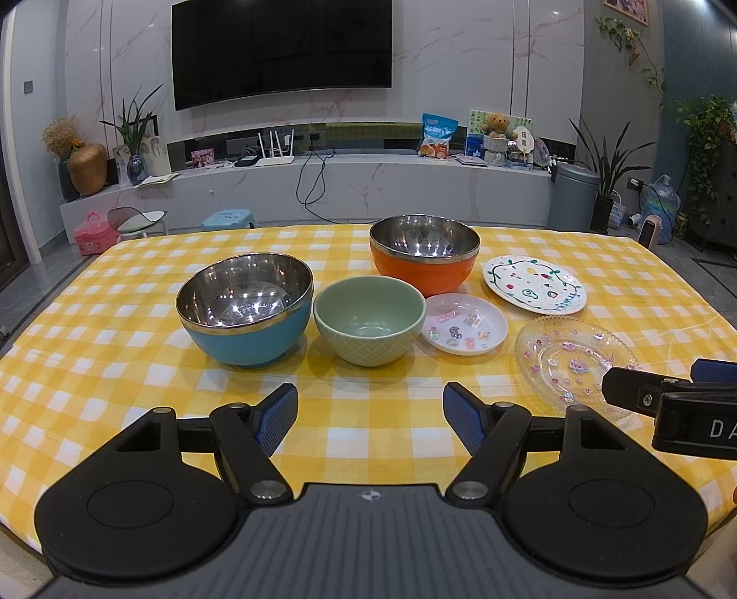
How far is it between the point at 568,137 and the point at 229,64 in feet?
6.204

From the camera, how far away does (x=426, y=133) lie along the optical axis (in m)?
1.598

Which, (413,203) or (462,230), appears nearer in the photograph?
(462,230)

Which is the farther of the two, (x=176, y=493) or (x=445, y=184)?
(x=445, y=184)

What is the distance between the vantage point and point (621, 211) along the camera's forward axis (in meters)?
1.706

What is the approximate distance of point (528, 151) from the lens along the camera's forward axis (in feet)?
5.116

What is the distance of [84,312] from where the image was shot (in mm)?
358

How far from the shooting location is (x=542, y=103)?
58.40 inches

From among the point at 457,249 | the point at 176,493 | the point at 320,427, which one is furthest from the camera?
the point at 457,249

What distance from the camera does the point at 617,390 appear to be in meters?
0.122

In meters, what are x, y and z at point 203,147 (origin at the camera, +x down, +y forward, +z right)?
(-0.904, 1.633, -0.932)

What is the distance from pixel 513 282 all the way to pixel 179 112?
1.952 meters

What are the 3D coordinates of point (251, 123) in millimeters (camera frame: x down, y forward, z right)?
(-980, 1571, -627)

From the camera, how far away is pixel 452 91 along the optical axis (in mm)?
1490

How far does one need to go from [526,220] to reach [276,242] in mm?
1529

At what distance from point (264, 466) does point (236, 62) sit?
73.57 inches

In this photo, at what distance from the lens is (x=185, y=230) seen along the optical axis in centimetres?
162.4

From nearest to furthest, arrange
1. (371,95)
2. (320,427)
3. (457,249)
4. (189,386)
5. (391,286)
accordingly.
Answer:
(320,427) < (189,386) < (391,286) < (457,249) < (371,95)

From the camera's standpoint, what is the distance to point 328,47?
1.285m

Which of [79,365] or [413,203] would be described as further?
[413,203]

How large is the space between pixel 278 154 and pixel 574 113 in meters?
1.680

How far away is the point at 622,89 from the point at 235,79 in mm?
2208

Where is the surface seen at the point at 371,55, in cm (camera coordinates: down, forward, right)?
(-119.7, 131.6, 0.8)
